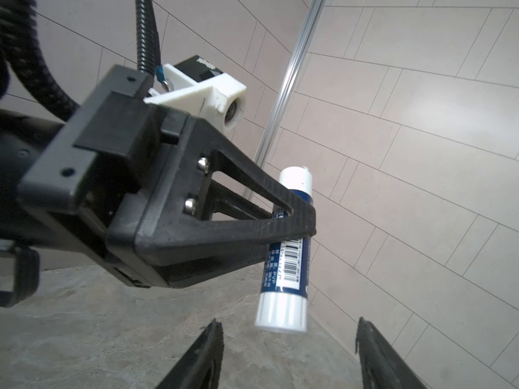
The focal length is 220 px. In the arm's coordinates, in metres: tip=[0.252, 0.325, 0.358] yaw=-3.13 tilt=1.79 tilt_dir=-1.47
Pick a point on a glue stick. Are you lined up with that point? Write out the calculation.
Glue stick: at (287, 266)
Going straight down, the gripper lands at: (286, 335)
Offset right in the image ≈ -0.007 m
Offset up in the image ≈ 0.020 m
Image right, in the arm's axes = (cos(yaw), sin(yaw)) = (cos(-3.13), sin(-3.13)) = (-1.000, -0.012)
Image up, in the arm's axes = (-sin(yaw), cos(yaw)) = (0.012, -1.000)
Move = offset right · image right + offset up · image up = -0.007 · (-1.000, -0.012) + 0.020 · (0.012, -1.000) = (0.007, -0.020) m
New position = tip + move = (0.252, 0.325) + (0.007, -0.020) = (0.259, 0.305) m
Distance to move = √(0.007² + (-0.020)²) = 0.021 m
Lined up (within 0.02 m)? 0.021 ≥ 0.02, so no
